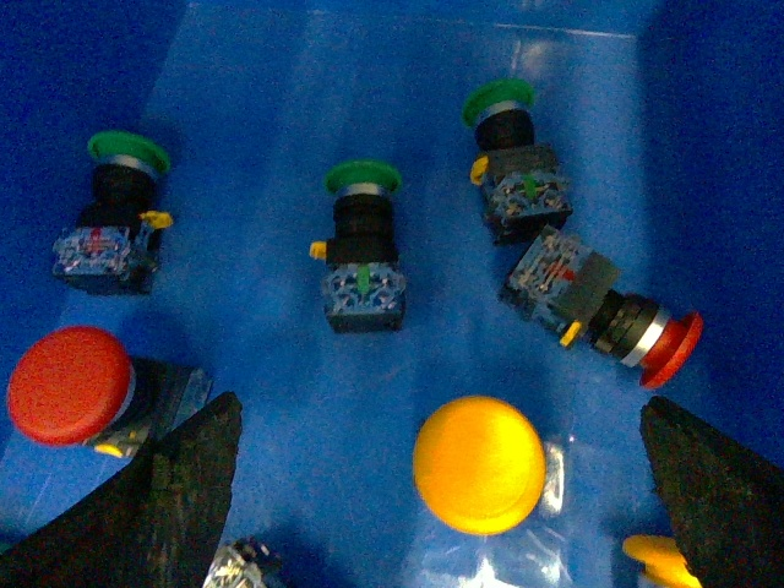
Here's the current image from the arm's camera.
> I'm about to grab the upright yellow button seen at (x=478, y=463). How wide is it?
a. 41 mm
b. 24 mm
a. 41 mm
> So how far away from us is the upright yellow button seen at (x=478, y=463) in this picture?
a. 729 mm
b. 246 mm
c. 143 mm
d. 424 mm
c. 143 mm
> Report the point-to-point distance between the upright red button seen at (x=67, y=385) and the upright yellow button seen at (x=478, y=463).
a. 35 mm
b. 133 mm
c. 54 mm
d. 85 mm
b. 133 mm
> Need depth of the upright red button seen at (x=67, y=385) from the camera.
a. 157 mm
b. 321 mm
a. 157 mm
